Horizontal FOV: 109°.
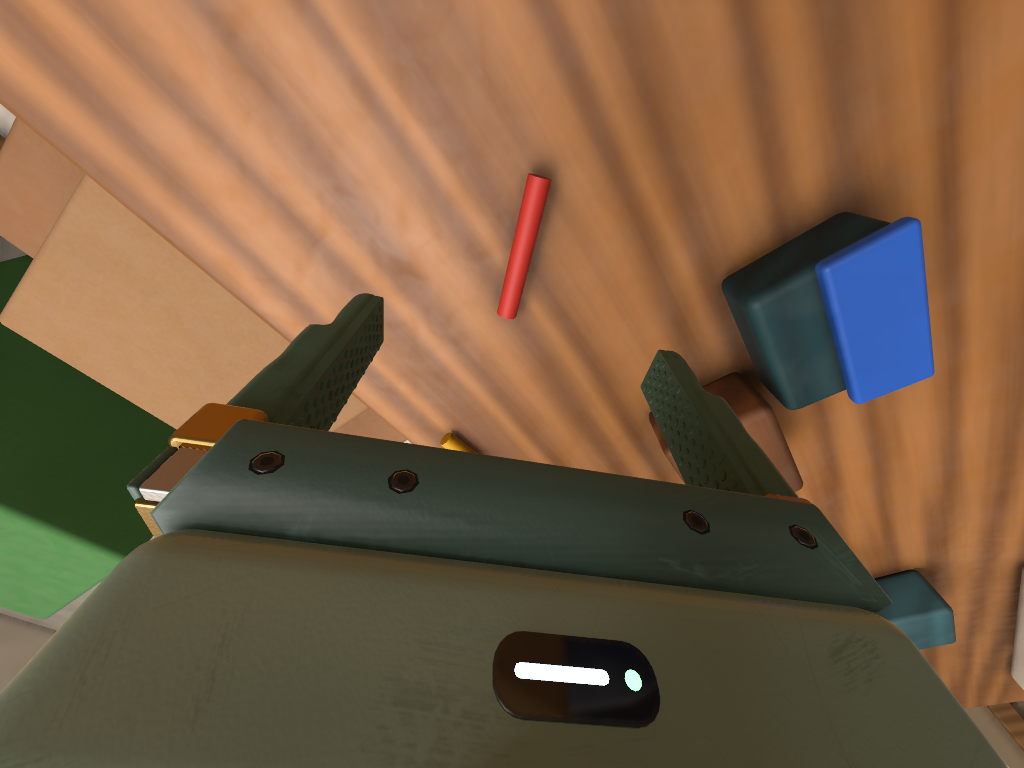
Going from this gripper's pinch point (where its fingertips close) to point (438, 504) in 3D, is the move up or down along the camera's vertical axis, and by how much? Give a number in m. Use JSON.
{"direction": "down", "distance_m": 0.035}

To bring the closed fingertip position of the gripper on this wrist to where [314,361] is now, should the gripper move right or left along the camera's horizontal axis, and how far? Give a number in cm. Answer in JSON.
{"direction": "left", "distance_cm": 5.7}

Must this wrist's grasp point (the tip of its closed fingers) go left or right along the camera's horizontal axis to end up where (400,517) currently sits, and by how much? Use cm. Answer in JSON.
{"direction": "left", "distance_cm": 2.0}

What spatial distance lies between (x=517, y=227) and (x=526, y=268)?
0.094 feet

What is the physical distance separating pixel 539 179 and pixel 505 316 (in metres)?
0.097

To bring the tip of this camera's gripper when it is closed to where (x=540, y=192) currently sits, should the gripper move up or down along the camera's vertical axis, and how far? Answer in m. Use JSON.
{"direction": "up", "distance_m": 0.108}

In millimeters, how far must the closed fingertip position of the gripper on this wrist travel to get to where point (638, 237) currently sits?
172

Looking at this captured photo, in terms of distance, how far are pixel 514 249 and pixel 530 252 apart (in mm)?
12

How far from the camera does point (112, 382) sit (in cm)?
68.6

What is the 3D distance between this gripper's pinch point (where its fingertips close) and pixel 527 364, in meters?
0.181

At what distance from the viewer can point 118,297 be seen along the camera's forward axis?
58.9 cm

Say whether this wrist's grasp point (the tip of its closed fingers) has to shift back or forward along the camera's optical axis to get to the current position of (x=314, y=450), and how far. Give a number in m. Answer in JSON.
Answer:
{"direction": "back", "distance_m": 0.092}

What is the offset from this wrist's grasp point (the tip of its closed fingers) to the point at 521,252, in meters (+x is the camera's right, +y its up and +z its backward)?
(0.003, 0.077, -0.109)

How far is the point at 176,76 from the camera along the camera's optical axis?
0.720 ft

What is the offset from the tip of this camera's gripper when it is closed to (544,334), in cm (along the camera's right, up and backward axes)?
(2.4, 2.6, -16.3)

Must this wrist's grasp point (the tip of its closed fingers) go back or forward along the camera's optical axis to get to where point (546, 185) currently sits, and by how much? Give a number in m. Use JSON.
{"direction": "forward", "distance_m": 0.086}

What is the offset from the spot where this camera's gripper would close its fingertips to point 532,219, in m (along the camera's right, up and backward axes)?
(0.010, 0.095, -0.096)

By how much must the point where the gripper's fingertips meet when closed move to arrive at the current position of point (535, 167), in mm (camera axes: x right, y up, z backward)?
(12, 127, -92)

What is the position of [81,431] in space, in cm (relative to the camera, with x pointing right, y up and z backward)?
(-106.5, -11.8, -91.1)

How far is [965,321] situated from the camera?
303 millimetres
